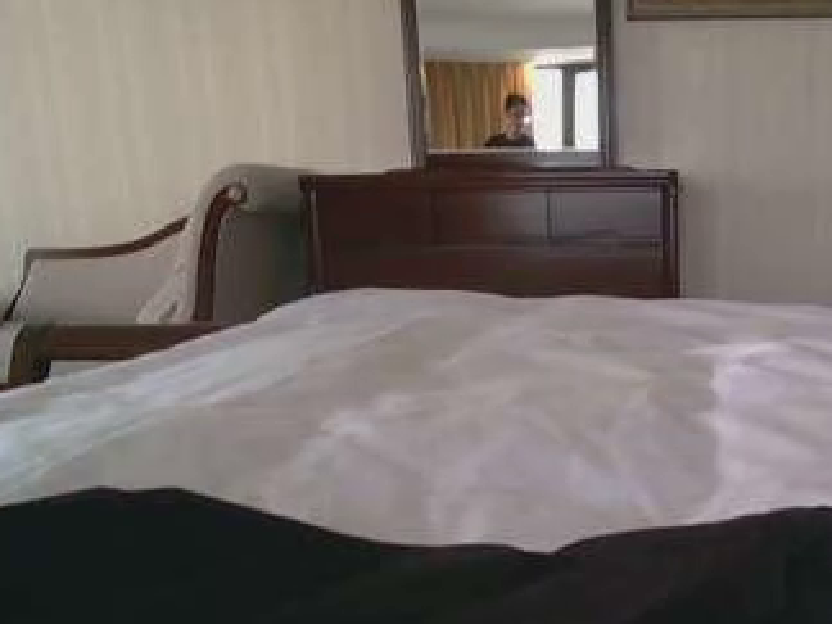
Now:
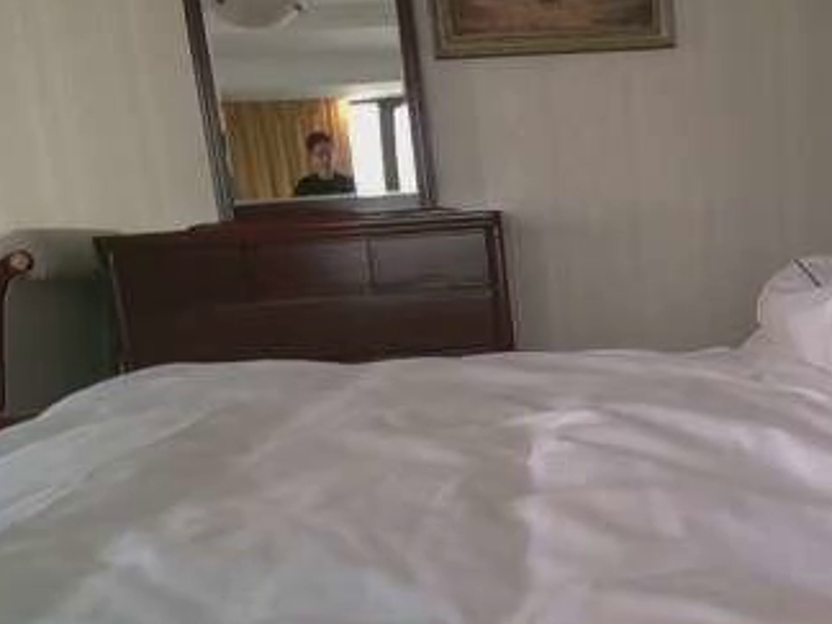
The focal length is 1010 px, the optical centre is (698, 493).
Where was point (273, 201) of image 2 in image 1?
[464, 151]
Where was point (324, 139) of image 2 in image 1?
[518, 99]
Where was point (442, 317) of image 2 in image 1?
[613, 272]
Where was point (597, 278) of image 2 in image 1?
[765, 246]
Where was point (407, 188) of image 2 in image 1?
[586, 147]
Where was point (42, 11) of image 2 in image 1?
out of view
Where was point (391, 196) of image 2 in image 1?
[573, 153]
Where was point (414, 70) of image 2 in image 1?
[606, 30]
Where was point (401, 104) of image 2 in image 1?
[586, 67]
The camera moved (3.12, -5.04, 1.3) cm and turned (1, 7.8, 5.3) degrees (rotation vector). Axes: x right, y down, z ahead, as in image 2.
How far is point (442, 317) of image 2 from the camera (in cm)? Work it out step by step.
Match in image 1: (613, 272)
Lens distortion: small
Corrected for the turn = (613, 272) rotated by (-1, -7.8, -5.3) degrees = (453, 301)
Shift in y = 301 - 317 = -16 px
Pixels from centre = 301 - 493 = -192 px
Depth = (focal length * move down - pixels from centre * move ahead) / shift = (1010 * (-5.04) - (-192) * 1.3) / (-16) = (-5090.4 - (-249.6)) / (-16) = -4840.8 / (-16) = 302.6 cm
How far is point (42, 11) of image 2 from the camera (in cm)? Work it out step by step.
Match in image 1: out of view, so can't triangulate
Depth by eye ≈ 311.7 cm
